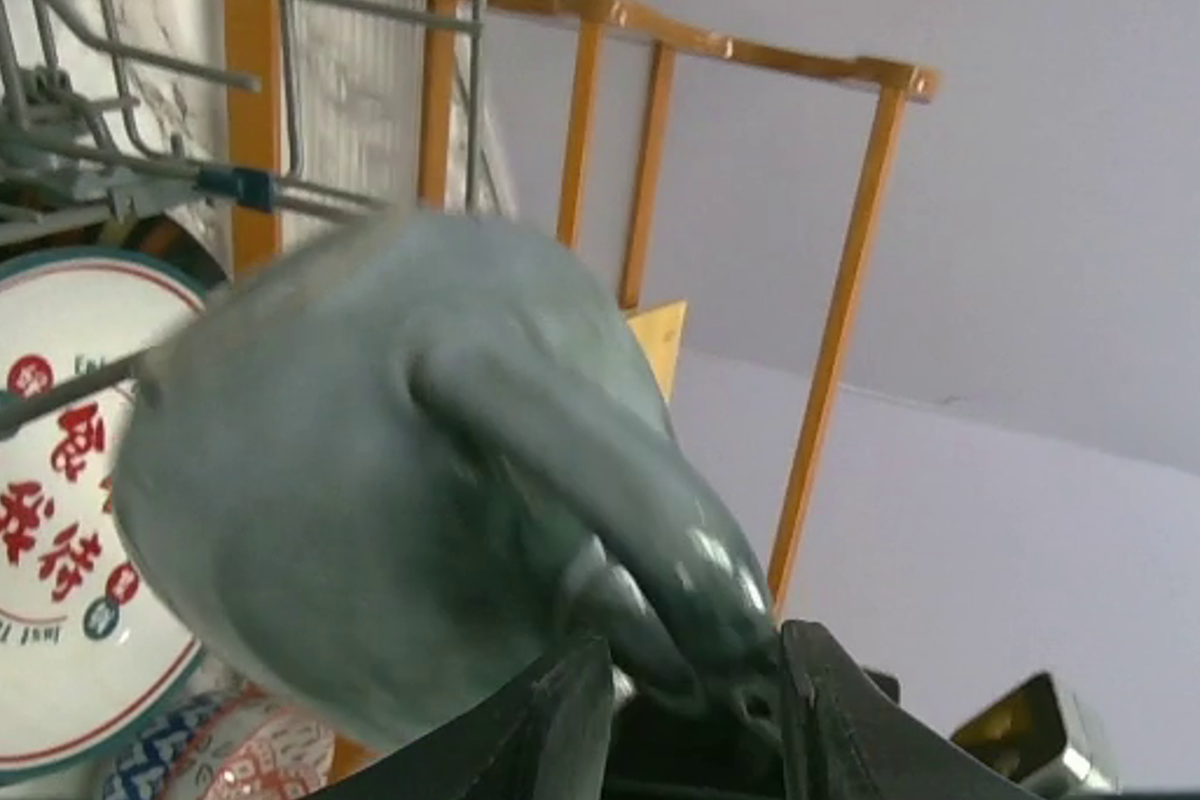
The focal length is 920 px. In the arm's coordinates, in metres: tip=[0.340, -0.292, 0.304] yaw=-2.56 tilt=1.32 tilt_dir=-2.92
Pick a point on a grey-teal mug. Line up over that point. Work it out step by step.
Grey-teal mug: pixel (405, 469)
Where the gripper would land: (334, 543)
Error right in the picture ≈ 0.015 m
Error up in the picture ≈ 0.002 m
Picture right, in the arm's axes = (cos(yaw), sin(yaw)) = (cos(-2.56), sin(-2.56)) = (-0.836, -0.549)
Picture up, in the arm's axes = (-sin(yaw), cos(yaw)) = (0.549, -0.836)
Move = error right × picture right + error up × picture up = 0.015 × (-0.836, -0.549) + 0.002 × (0.549, -0.836) = (-0.011, -0.010) m
Target = tip + move = (0.340, -0.292) + (-0.011, -0.010) = (0.329, -0.302) m
Length of the move = √((-0.011)² + (-0.010)²) = 0.015 m
Lined up already (within 0.02 m)? 0.015 < 0.02, so yes
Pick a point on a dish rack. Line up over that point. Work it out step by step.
Dish rack: pixel (52, 139)
Where the gripper would land: (334, 543)
Error right in the picture ≈ 0.113 m (measured parallel to the ground, though from here the point appears left of the landing spot)
Error up in the picture ≈ -0.073 m (measured parallel to the ground, though from here the point appears above the landing spot)
Picture right, in the arm's axes = (cos(yaw), sin(yaw)) = (cos(-2.56), sin(-2.56)) = (-0.836, -0.549)
Picture up, in the arm's axes = (-sin(yaw), cos(yaw)) = (0.549, -0.836)
Move = error right × picture right + error up × picture up = 0.113 × (-0.836, -0.549) + (-0.073) × (0.549, -0.836) = (-0.135, -0.001) m
Target = tip + move = (0.340, -0.292) + (-0.135, -0.001) = (0.205, -0.293) m
Length of the move = √((-0.135)² + (-0.001)²) = 0.135 m
Lined up already (within 0.02 m)? 0.135 ≥ 0.02, so no
